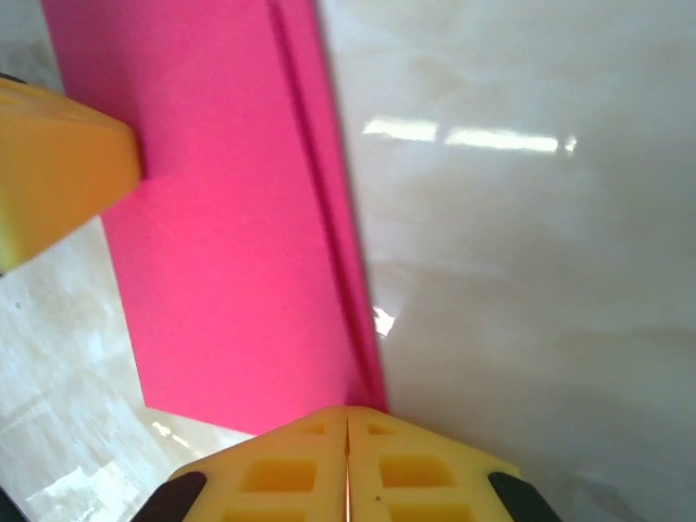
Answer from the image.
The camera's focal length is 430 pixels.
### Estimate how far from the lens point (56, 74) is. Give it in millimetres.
124 millimetres.

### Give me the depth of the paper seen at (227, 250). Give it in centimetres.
10.1 centimetres.

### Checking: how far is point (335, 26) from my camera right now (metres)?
0.071 metres.

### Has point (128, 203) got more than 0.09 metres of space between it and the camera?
Yep.

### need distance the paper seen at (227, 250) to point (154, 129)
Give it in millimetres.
36 millimetres.

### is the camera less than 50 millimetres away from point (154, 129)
Nope.

